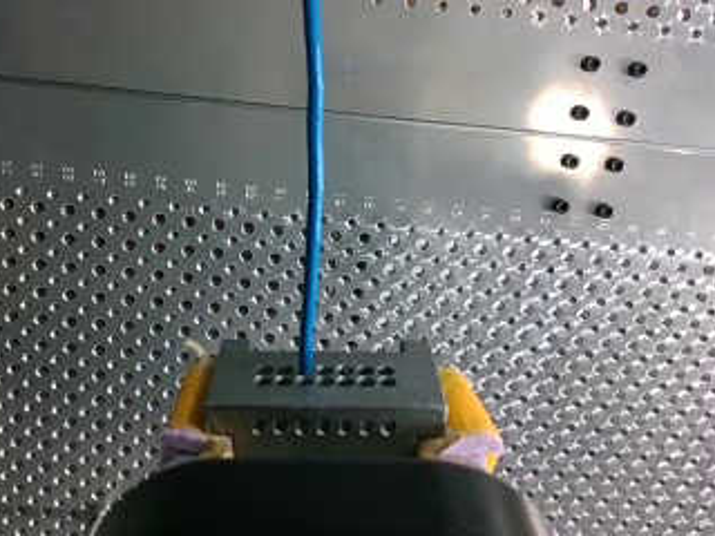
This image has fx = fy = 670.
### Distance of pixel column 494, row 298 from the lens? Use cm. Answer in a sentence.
In camera coordinates, pixel column 494, row 298 has a depth of 47.8 centimetres.

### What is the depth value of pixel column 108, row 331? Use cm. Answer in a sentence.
Pixel column 108, row 331 appears at a camera distance of 46.6 centimetres.

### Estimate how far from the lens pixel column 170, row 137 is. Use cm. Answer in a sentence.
The scene depth at pixel column 170, row 137 is 43.2 centimetres.

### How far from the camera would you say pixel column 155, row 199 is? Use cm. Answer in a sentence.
The distance between the camera and pixel column 155, row 199 comes out to 44.2 centimetres.

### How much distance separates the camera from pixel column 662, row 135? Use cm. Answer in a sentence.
The z-distance from the camera to pixel column 662, row 135 is 45.3 centimetres.

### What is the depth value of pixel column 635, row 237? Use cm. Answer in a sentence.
From the viewpoint of this photo, pixel column 635, row 237 is 47.2 centimetres away.

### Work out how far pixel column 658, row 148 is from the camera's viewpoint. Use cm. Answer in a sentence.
Pixel column 658, row 148 has a depth from the camera of 45.6 centimetres.

